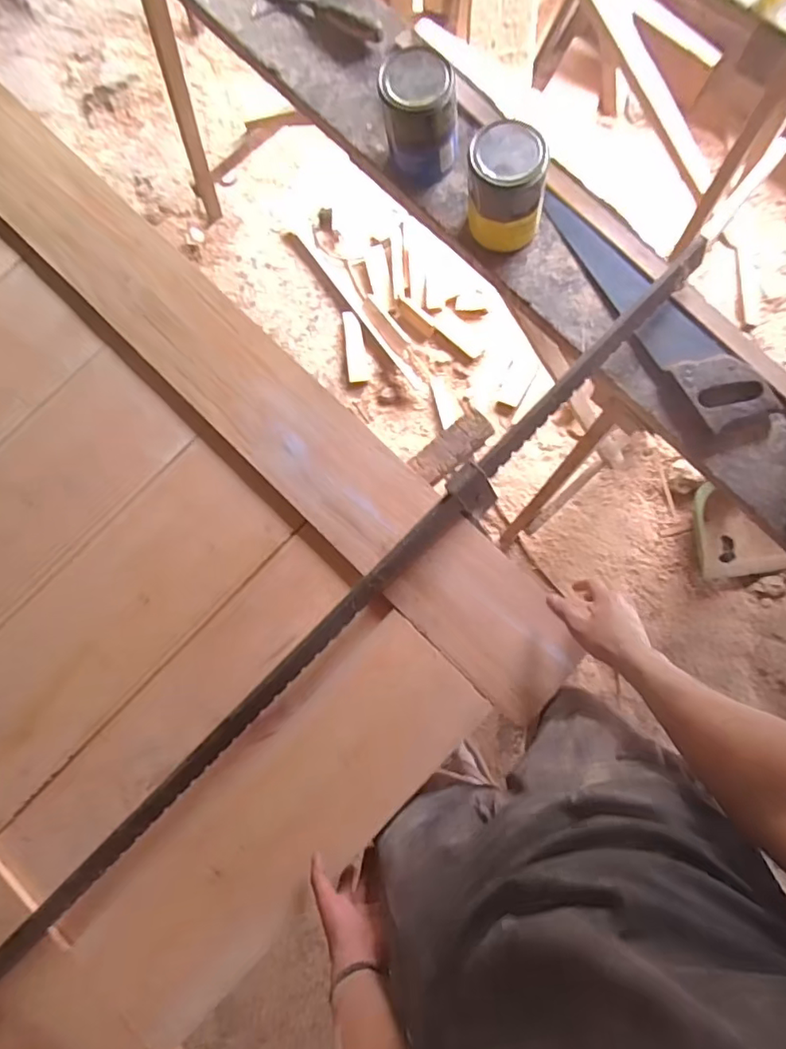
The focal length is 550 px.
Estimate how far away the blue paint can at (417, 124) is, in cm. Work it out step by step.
Edge pixels: (407, 46), (430, 185)
Actual size ≈ 20.0 cm
Size in the image = √((430 − 407)² + (185 − 46)²) = 141 px
Distance from the camera = focal length × actual size / size in the image = 550 × 20.0 / 141 = 78.0 cm
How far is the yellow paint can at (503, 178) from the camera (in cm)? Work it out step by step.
Edge pixels: (513, 119), (498, 253)
Actual size ≈ 18.7 cm
Size in the image = √((513 − 498)² + (253 − 119)²) = 135 px
Distance from the camera = focal length × actual size / size in the image = 550 × 18.7 / 135 = 76.2 cm
